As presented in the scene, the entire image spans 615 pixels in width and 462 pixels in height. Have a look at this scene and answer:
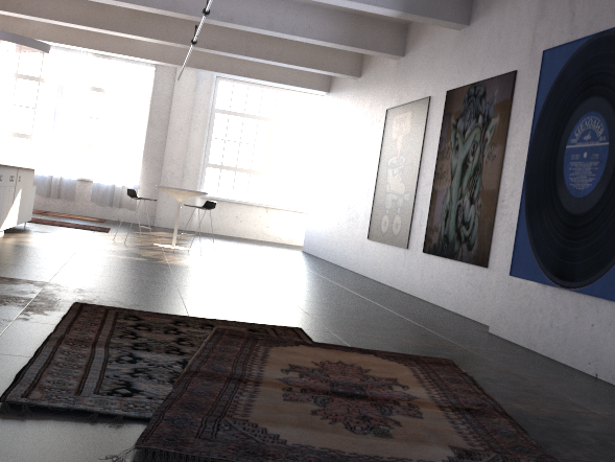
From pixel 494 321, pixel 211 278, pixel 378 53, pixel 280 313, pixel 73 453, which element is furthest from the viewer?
pixel 378 53

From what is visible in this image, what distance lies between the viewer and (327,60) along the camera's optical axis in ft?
55.6

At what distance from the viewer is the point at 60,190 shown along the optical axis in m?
21.6

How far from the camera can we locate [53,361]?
449cm

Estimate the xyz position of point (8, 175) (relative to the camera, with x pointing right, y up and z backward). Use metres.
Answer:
(-3.63, 0.68, -11.53)

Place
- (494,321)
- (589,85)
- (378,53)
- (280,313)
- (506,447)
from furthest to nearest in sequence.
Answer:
(378,53) → (494,321) → (280,313) → (589,85) → (506,447)

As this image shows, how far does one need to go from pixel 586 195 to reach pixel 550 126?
3.46 ft

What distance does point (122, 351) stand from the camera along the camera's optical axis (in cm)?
499

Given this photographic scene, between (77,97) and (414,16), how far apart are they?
482 inches

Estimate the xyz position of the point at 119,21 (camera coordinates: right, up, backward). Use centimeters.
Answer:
(-325, 363, -1629)

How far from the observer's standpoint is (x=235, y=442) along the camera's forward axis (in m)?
3.42

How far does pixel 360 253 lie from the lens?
1519 centimetres

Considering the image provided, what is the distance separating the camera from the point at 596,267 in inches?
273

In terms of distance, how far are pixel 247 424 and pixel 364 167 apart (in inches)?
483

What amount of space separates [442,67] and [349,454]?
942cm

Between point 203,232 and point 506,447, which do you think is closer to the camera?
point 506,447

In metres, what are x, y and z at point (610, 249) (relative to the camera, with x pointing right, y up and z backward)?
(2.26, -0.14, -6.76)

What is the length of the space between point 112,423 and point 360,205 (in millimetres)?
12244

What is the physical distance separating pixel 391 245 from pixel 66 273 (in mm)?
5856

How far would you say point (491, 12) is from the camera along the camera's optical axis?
10.7 m

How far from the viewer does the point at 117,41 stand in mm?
19066

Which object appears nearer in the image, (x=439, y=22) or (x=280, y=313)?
(x=280, y=313)

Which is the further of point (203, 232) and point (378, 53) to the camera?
point (203, 232)
